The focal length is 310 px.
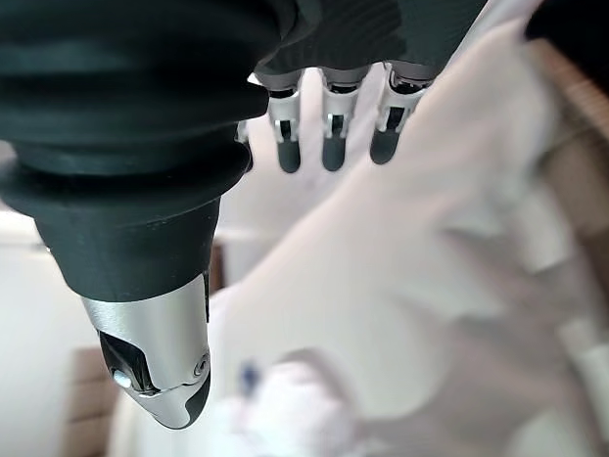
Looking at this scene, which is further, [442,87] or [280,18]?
[442,87]

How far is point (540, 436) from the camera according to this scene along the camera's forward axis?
10.29 inches

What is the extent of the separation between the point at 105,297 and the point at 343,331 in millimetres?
301

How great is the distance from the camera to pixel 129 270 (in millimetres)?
69

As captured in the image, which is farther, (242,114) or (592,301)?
(592,301)

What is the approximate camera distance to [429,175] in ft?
1.205

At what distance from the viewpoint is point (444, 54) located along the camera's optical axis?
0.100m

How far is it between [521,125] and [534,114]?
0.073ft

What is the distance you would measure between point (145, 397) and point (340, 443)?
0.261 metres

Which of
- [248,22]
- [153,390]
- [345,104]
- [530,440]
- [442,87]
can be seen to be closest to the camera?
[248,22]

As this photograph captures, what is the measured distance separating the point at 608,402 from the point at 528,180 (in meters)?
0.236

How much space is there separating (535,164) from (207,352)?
41.9 cm

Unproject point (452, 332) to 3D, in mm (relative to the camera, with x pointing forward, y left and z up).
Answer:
(299, -143, -100)

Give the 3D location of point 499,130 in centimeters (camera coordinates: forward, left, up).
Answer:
(37.8, -22.8, 11.4)

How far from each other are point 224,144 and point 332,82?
0.078 metres

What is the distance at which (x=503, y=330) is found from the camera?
11.83 inches

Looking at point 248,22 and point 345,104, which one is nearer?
point 248,22

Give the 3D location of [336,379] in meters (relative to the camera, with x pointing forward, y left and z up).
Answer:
(0.331, -0.035, -0.165)

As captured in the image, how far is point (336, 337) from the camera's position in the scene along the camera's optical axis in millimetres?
347

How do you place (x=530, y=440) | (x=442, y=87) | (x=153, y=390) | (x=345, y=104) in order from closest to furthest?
1. (x=153, y=390)
2. (x=345, y=104)
3. (x=530, y=440)
4. (x=442, y=87)

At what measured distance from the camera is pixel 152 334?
3.37 inches

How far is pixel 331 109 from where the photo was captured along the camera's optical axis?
151mm

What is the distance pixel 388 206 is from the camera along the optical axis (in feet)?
1.205
